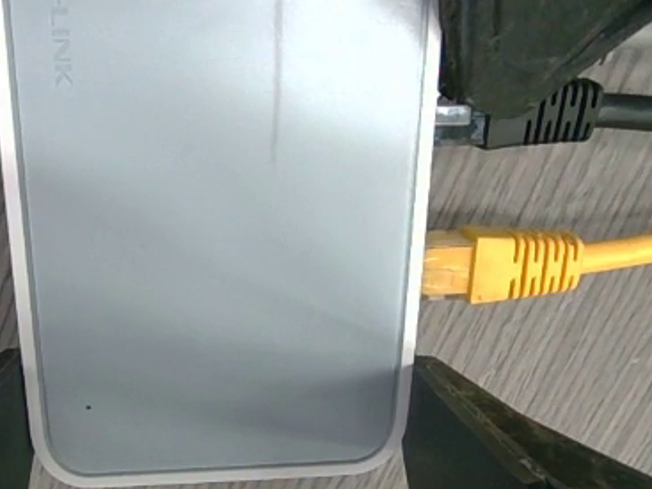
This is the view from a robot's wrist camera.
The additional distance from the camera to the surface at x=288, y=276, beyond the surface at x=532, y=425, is 0.9 inches.
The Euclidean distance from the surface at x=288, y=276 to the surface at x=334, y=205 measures 0.6 inches.
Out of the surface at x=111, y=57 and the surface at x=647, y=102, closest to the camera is the surface at x=111, y=57.
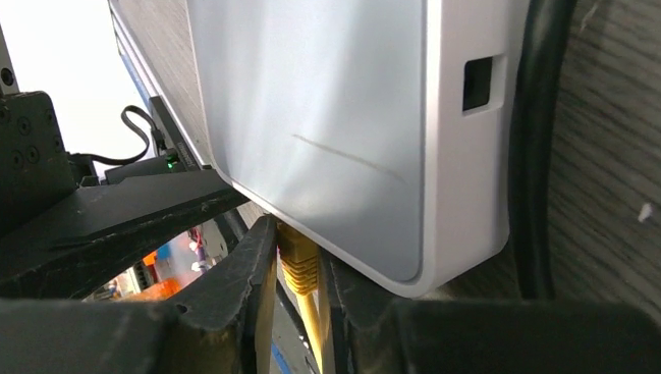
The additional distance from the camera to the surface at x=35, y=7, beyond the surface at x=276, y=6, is 15.7 inches.
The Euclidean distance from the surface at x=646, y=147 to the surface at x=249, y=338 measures 2.7 inches.
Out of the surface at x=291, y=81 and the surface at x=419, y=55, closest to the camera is the surface at x=419, y=55.
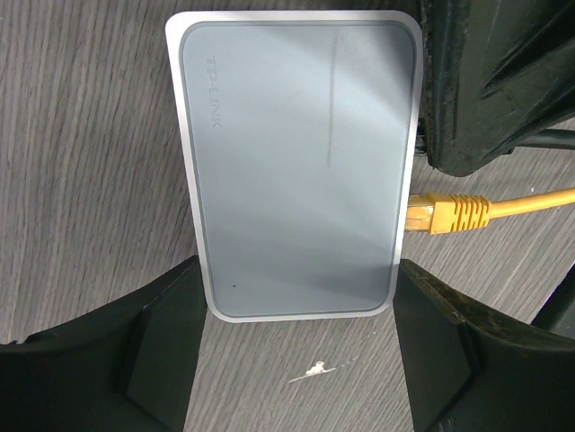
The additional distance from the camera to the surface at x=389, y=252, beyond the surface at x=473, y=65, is 1.9 inches.
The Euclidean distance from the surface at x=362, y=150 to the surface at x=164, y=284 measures 2.8 inches.
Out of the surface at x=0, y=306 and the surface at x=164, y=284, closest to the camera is the surface at x=164, y=284.
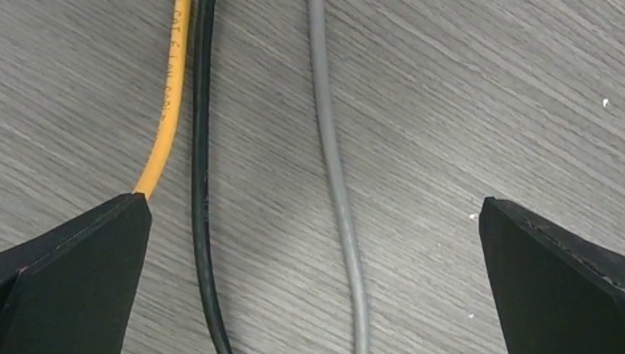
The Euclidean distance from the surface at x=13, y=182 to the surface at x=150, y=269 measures 2.4 inches.
